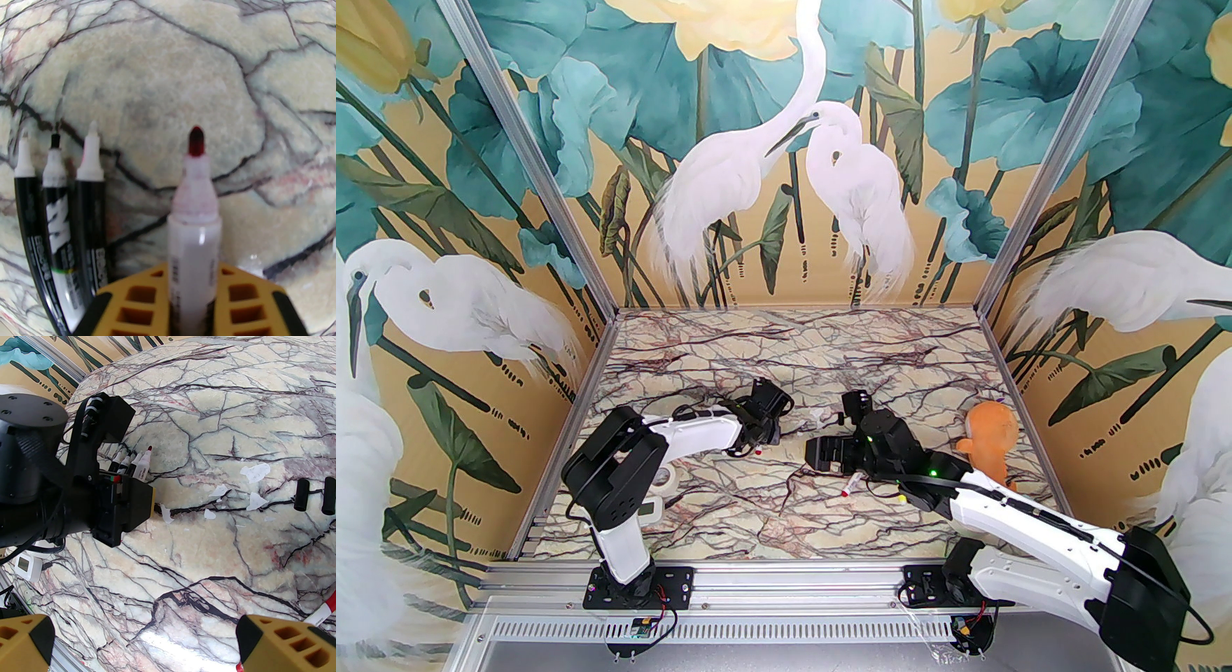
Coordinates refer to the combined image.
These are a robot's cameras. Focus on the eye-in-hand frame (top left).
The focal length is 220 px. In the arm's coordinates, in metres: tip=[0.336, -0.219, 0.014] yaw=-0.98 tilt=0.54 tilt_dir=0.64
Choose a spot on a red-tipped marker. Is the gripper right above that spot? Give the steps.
Red-tipped marker: pixel (194, 210)
Where the gripper would land: (180, 262)
Error right in the image ≈ 0.005 m
Error up in the image ≈ 0.031 m
Image right, in the arm's axes = (cos(yaw), sin(yaw)) = (cos(-0.98), sin(-0.98)) = (0.557, -0.830)
Image up, in the arm's axes = (-sin(yaw), cos(yaw)) = (0.830, 0.557)
Move = error right × image right + error up × image up = 0.005 × (0.557, -0.830) + 0.031 × (0.830, 0.557) = (0.029, 0.013) m
Goal = tip + move = (0.336, -0.219) + (0.029, 0.013) = (0.365, -0.206) m
Length of the move = √(0.029² + 0.013²) = 0.032 m
Lined up (within 0.02 m)? 0.032 ≥ 0.02, so no
